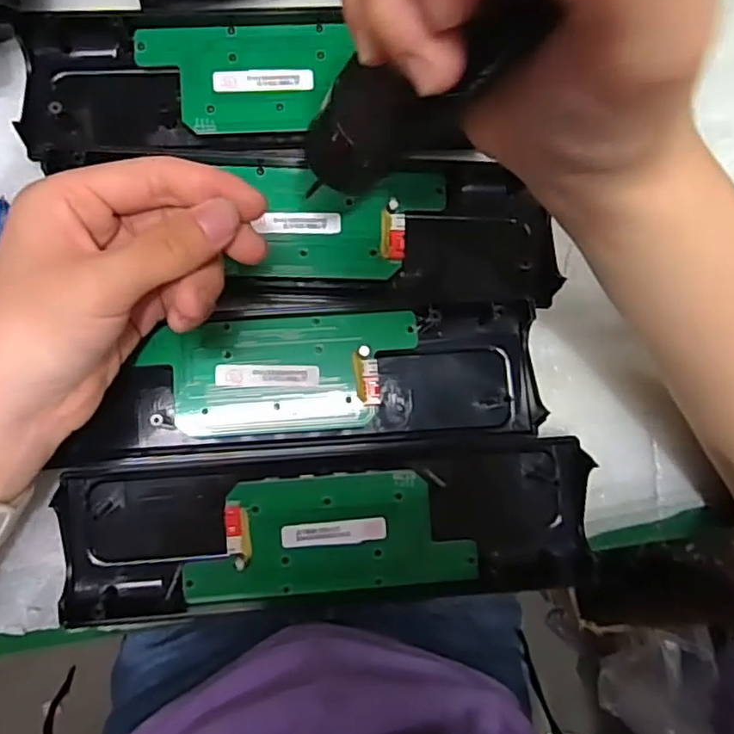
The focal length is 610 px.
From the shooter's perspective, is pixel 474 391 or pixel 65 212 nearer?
pixel 65 212

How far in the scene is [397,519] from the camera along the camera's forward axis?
29.5cm

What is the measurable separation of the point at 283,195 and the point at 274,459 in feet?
0.421

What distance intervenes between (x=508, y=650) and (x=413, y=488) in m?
0.269

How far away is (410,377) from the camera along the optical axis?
30.7 centimetres

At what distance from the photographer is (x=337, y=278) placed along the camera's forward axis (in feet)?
0.991

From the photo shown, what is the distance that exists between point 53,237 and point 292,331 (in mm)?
121

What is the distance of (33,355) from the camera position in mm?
189

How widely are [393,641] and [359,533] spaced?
0.187 meters

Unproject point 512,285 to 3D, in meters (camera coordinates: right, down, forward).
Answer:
(0.071, -0.041, 0.313)

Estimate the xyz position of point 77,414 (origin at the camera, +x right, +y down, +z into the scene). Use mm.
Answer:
(-110, 18, 223)

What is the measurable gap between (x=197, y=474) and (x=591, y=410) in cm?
19.8

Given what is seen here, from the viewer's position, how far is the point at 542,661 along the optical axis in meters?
1.124

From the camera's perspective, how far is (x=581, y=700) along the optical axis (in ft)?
3.608

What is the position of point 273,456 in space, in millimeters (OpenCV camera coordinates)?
(-46, 43, 295)

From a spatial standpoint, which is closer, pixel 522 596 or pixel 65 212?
pixel 65 212

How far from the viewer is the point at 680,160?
0.166 metres

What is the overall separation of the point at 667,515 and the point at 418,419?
0.452 ft

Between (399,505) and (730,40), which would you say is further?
(730,40)

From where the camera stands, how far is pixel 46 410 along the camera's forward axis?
0.207 meters

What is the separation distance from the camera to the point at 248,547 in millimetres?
282

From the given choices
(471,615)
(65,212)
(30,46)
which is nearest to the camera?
(65,212)

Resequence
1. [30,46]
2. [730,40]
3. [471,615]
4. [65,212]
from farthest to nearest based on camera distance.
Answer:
[471,615] → [730,40] → [30,46] → [65,212]
